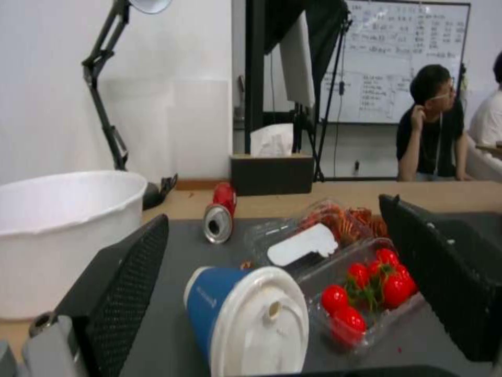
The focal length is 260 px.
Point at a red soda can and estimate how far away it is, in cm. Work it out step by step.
Pixel: (218, 216)
Edges: (205, 210), (233, 214)
Apparent size = √((233 − 205)² + (214 − 210)²) = 28 px
Actual size ≈ 4.9 cm
Depth = focal length × actual size / apparent size = 260 × 4.9 / 28 = 45.5 cm
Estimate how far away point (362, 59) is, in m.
2.511
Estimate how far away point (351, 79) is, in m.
2.539
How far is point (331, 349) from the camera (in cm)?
26.3
